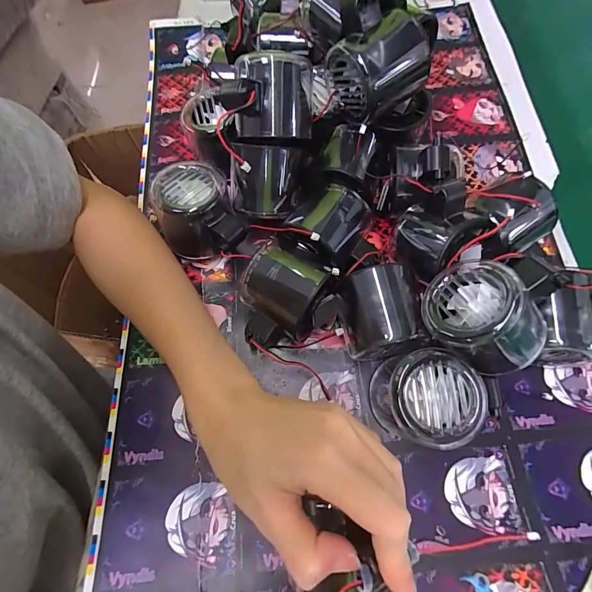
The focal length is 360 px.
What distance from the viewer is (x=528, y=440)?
0.809ft

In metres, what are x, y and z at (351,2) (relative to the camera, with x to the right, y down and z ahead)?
(0.037, -0.193, 0.234)

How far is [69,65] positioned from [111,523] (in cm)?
206.5

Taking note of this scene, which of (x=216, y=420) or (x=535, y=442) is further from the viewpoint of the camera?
(x=535, y=442)

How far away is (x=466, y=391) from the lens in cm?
21.0

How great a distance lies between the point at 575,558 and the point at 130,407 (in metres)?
0.302

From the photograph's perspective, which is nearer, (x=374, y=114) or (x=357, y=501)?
(x=357, y=501)

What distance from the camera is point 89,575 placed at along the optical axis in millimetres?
212

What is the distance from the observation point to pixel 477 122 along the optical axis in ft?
1.143

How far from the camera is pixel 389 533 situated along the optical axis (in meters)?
0.143

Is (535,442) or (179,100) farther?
(179,100)

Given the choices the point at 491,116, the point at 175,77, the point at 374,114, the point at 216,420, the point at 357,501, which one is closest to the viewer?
the point at 357,501

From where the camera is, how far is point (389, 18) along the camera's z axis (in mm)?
236

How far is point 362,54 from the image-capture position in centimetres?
23.4

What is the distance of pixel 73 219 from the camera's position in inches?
9.87

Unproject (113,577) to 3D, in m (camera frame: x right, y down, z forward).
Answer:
(-0.109, 0.167, 0.211)

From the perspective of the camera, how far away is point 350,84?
254 millimetres

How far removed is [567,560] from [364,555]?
15.3cm

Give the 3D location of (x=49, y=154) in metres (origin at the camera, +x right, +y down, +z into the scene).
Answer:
(-0.168, -0.097, 0.242)

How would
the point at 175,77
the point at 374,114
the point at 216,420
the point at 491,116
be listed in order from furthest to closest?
the point at 175,77
the point at 491,116
the point at 374,114
the point at 216,420

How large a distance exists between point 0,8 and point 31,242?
3.846ft

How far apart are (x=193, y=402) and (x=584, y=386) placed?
0.273 m

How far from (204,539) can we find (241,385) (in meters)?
0.104
